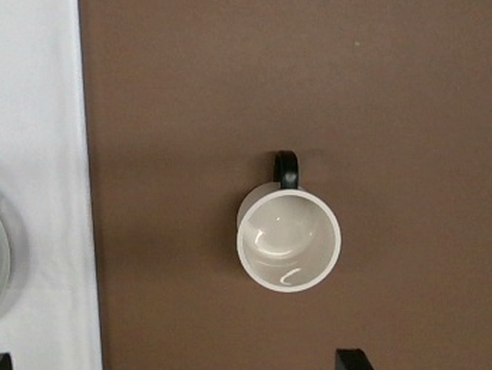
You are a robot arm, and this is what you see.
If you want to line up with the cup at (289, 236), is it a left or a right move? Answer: right
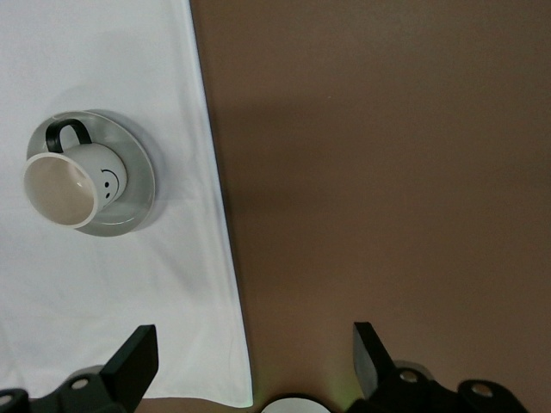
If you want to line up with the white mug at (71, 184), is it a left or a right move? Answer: left
